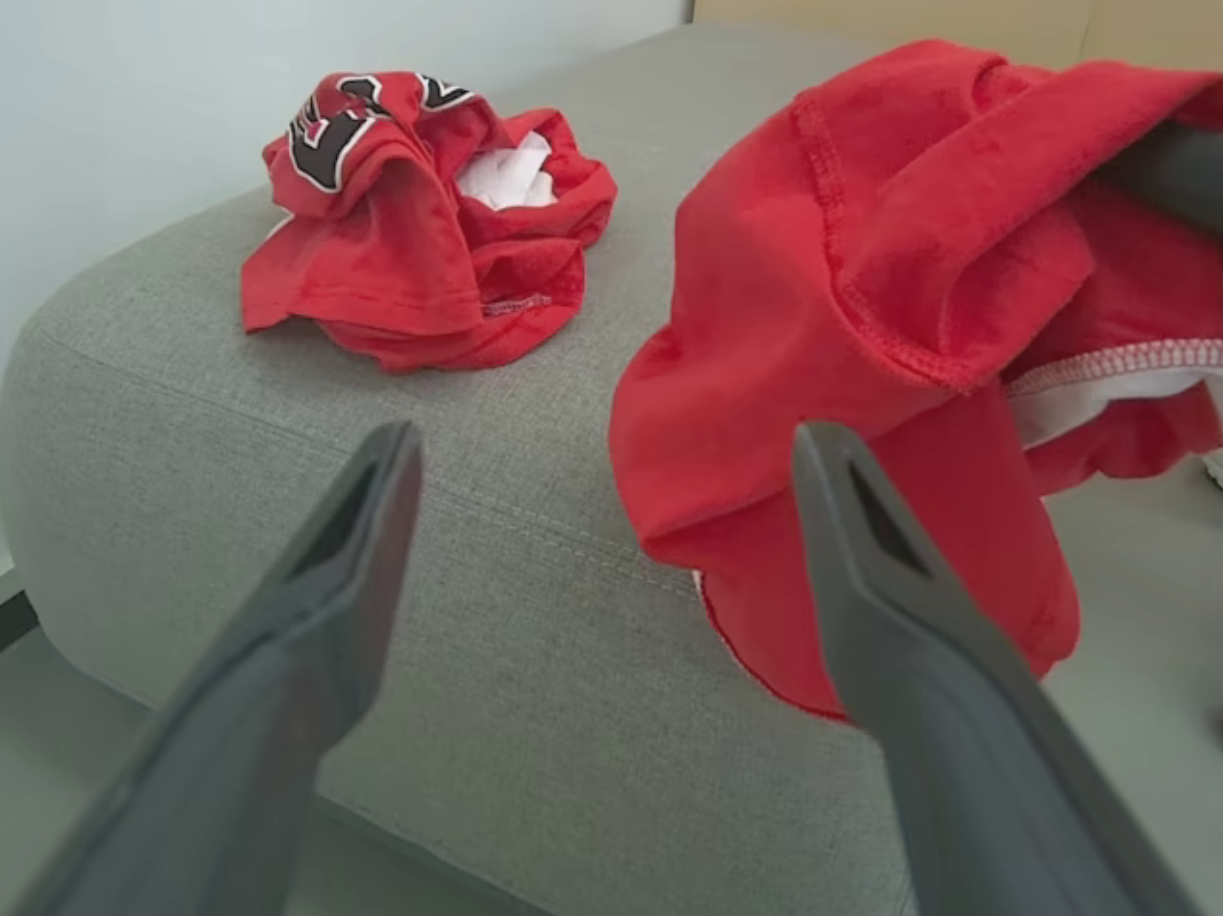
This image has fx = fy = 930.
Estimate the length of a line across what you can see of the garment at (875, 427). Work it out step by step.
Actual span ≈ 18.8 cm
Endpoints: (714, 623), (1170, 71)
Span in pixels = √((1170 − 714)² + (623 − 71)²) = 716 px
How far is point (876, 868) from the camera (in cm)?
39.4
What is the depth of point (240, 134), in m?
0.762
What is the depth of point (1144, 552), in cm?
93.4
